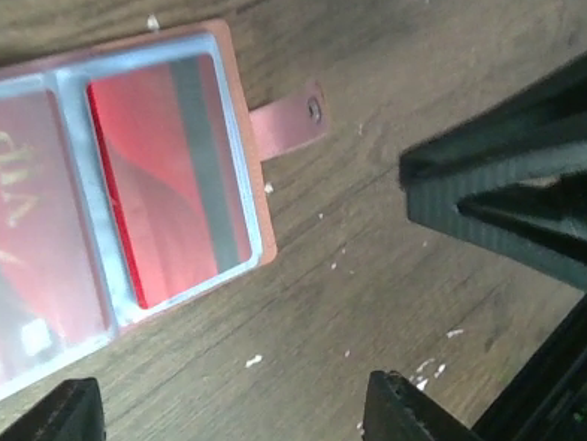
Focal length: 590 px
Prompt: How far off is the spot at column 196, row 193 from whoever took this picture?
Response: Around 0.223m.

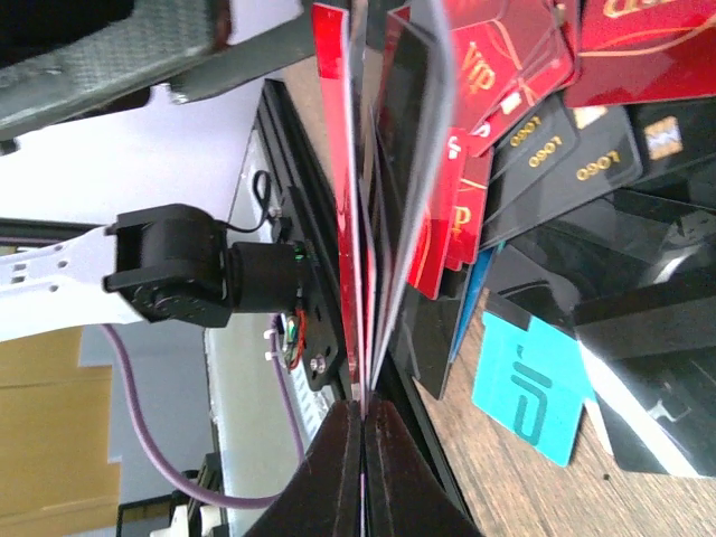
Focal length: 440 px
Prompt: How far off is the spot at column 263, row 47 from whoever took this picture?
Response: Around 0.124m.

